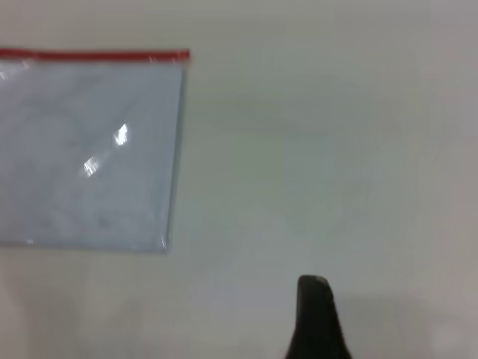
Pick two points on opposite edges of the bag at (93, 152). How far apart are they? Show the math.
Actual size: about 23.5 cm
Opposite edges: (93, 249), (95, 52)
Size in the image = sqrt((95 - 93)^2 + (249 - 52)^2) = 197 px
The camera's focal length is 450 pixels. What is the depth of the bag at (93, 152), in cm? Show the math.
Depth = focal length * actual size / size in the image = 450 * 23.5 / 197 = 53.7 cm
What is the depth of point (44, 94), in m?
0.537
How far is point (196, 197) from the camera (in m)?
0.481
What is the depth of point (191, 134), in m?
0.503
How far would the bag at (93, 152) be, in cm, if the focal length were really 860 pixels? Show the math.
Depth = focal length * actual size / size in the image = 860 * 23.5 / 197 = 102.6 cm
